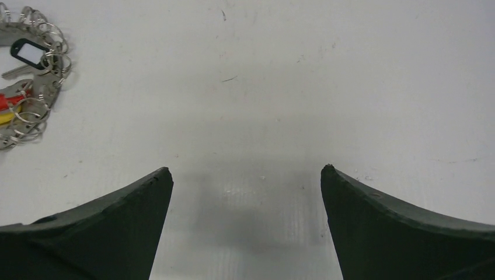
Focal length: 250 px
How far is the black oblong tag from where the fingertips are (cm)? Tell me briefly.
25.1 centimeters, roughly.
